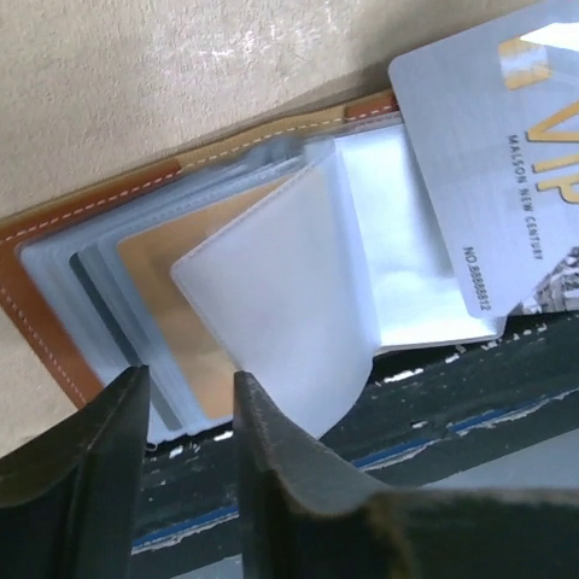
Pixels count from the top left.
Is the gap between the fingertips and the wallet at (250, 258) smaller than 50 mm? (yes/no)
Yes.
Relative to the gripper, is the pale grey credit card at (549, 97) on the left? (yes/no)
No.
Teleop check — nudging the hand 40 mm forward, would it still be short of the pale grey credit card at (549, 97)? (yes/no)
No.
